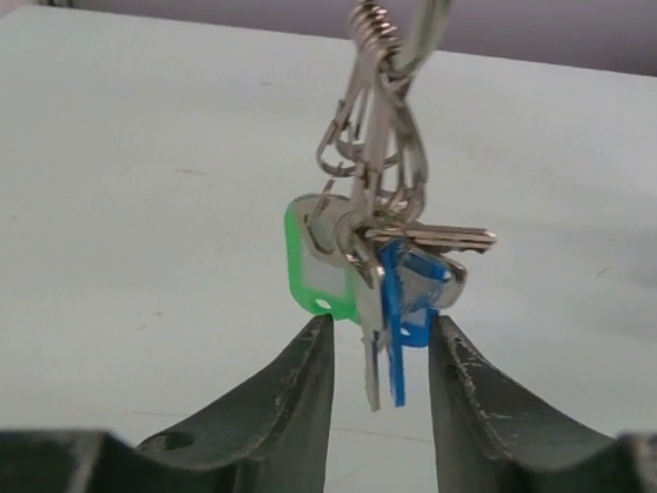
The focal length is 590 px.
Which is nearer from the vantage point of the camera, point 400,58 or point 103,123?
point 400,58

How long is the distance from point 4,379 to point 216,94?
307 mm

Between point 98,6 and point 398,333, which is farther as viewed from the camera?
point 98,6

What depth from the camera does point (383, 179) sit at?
144 mm

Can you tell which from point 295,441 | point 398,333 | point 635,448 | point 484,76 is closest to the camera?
point 635,448

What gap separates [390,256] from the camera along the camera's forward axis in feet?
0.459

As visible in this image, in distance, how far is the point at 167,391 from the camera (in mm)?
330

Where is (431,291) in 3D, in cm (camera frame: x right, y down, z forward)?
(2.6, 1.1, 14.4)

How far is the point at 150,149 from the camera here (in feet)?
1.616

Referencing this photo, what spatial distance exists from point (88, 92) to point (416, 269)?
0.500 m

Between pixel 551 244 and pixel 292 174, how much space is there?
20.0cm

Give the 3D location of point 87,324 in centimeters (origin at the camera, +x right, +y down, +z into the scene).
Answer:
(-14.2, 4.6, 36.6)

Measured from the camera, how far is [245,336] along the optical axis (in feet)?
1.163

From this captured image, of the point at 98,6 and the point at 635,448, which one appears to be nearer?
the point at 635,448

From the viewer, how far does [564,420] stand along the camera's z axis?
0.266ft

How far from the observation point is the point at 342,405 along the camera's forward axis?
318 mm

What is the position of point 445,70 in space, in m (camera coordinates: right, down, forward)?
(0.115, -0.172, 0.573)

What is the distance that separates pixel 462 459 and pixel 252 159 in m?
0.420

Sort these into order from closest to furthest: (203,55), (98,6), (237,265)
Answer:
1. (237,265)
2. (203,55)
3. (98,6)

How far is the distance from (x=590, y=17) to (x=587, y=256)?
32.9 cm

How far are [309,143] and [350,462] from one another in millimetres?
276

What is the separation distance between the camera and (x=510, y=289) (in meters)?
0.371

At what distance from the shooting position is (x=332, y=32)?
2.232ft
